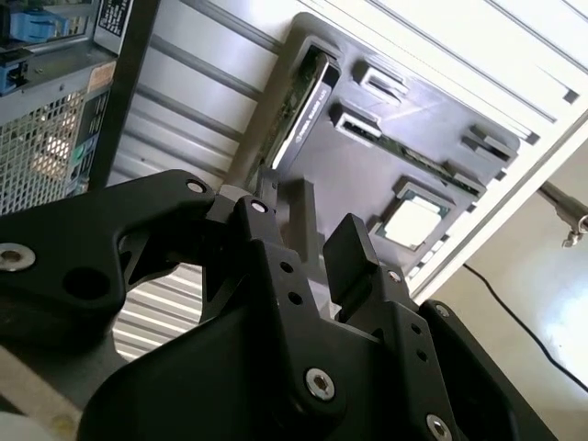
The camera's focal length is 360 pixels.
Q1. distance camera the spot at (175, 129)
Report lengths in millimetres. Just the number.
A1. 308

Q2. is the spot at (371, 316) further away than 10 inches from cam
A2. no

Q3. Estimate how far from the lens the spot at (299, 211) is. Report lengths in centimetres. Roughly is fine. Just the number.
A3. 29

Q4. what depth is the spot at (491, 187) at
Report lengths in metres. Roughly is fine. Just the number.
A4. 0.34

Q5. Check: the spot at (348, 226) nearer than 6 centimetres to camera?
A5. no

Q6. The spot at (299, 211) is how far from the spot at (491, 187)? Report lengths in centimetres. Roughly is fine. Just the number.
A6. 19

